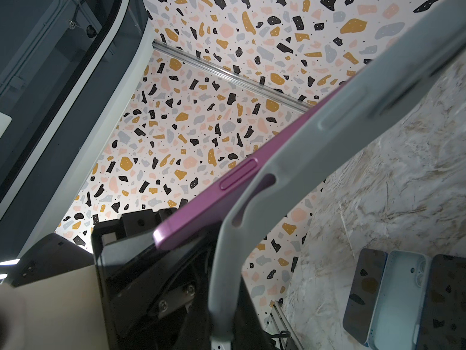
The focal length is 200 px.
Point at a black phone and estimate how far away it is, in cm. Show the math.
Location: (371, 263)
Endpoints: (350, 292), (376, 298)
Apparent size = √((376 − 350)² + (298 − 292)²) = 27 px
Physical size ≈ 5.0 cm
Distance = focal length × physical size / apparent size = 200 × 5.0 / 27 = 37.0 cm
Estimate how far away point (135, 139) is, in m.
0.951
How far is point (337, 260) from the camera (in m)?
0.493
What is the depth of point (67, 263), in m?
0.183
